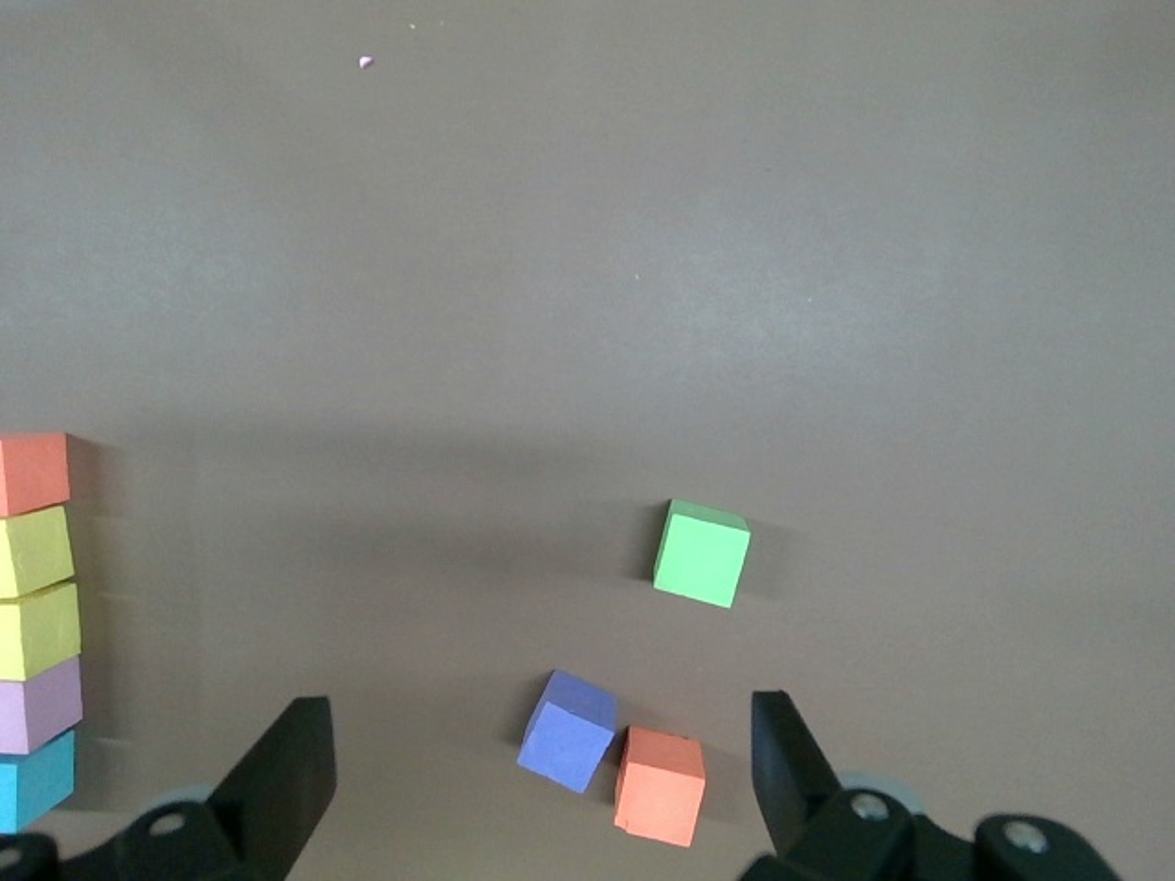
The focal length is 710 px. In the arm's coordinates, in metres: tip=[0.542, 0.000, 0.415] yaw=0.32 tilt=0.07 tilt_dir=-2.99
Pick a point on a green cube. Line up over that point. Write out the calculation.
Green cube: pixel (704, 542)
Spot straight below the gripper: (609, 463)
Gap right in the picture ~ 0.071 m
Gap up in the picture ~ -0.052 m
Picture right, in the arm's axes = (cos(yaw), sin(yaw)) = (cos(0.32), sin(0.32)) = (0.949, 0.315)
Picture up, in the arm's axes = (-sin(yaw), cos(yaw)) = (-0.315, 0.949)
Move = gap right * picture right + gap up * picture up = 0.071 * (0.949, 0.315) + (-0.052) * (-0.315, 0.949) = (0.084, -0.027) m
Goal = tip + move = (0.542, 0.000) + (0.084, -0.027) = (0.626, -0.027) m
Distance to move = sqrt(0.084**2 + (-0.027)**2) = 0.088 m
Lined up before the move (within 0.02 m)? 0.088 >= 0.02, so no
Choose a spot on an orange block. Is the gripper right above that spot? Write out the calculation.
Orange block: pixel (663, 771)
Spot straight below the gripper: (609, 463)
Gap right in the picture ~ 0.042 m
Gap up in the picture ~ -0.237 m
Picture right, in the arm's axes = (cos(yaw), sin(yaw)) = (cos(0.32), sin(0.32)) = (0.949, 0.315)
Picture up, in the arm's axes = (-sin(yaw), cos(yaw)) = (-0.315, 0.949)
Move = gap right * picture right + gap up * picture up = 0.042 * (0.949, 0.315) + (-0.237) * (-0.315, 0.949) = (0.115, -0.212) m
Goal = tip + move = (0.542, 0.000) + (0.115, -0.212) = (0.657, -0.212) m
Distance to move = sqrt(0.115**2 + (-0.212)**2) = 0.241 m
Lined up (within 0.02 m)? 0.241 >= 0.02, so no
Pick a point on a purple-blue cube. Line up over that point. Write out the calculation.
Purple-blue cube: pixel (570, 735)
Spot straight below the gripper: (609, 463)
Gap right in the picture ~ -0.030 m
Gap up in the picture ~ -0.205 m
Picture right, in the arm's axes = (cos(yaw), sin(yaw)) = (cos(0.32), sin(0.32)) = (0.949, 0.315)
Picture up, in the arm's axes = (-sin(yaw), cos(yaw)) = (-0.315, 0.949)
Move = gap right * picture right + gap up * picture up = -0.030 * (0.949, 0.315) + (-0.205) * (-0.315, 0.949) = (0.036, -0.204) m
Goal = tip + move = (0.542, 0.000) + (0.036, -0.204) = (0.578, -0.204) m
Distance to move = sqrt(0.036**2 + (-0.204)**2) = 0.207 m
Lined up before the move (within 0.02 m)? 0.207 >= 0.02, so no
